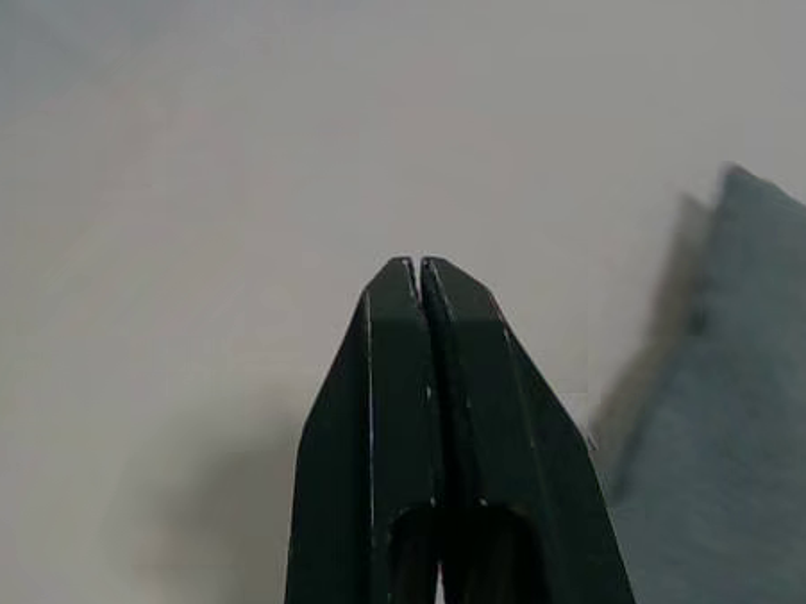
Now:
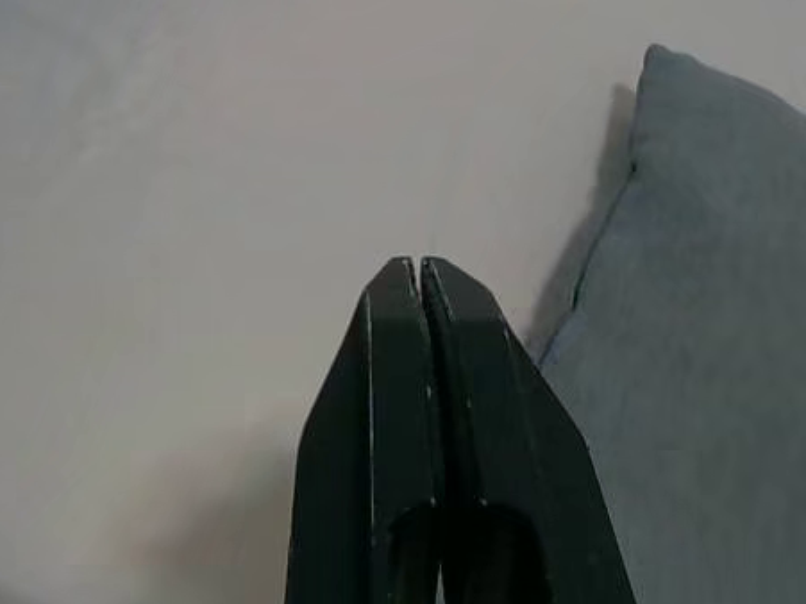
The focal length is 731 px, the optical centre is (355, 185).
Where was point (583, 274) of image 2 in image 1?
[630, 447]
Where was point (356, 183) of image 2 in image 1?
hidden
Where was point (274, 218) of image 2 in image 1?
[295, 316]
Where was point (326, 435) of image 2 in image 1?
on the gripper
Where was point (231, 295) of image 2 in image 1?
[239, 405]
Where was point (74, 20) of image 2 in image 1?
[112, 59]
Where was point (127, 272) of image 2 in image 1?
[132, 364]
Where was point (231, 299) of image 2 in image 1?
[238, 409]
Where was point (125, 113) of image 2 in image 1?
[152, 173]
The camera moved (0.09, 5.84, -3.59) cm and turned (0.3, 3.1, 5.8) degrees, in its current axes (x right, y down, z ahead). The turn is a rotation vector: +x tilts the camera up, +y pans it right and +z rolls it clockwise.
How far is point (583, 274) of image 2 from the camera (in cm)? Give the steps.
In image 1: (630, 447)
Lens distortion: small
With the camera's turn undone = (630, 447) rotated by (-0.3, -3.1, -5.8) degrees = (611, 420)
Parallax in y = 420 − 274 = 146 px
Pixels from centre = 420 − 185 = 235 px
Depth = (focal length × move down − pixels from centre × move ahead) ÷ parallax = (731 × 5.84 − 235 × (-3.59)) ÷ 146 = (4269.04 − (-843.65)) ÷ 146 = 5112.69 ÷ 146 = 35.0 cm
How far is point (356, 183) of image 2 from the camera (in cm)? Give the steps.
In image 1: hidden, so can't triangulate
Depth ≈ 45.9 cm
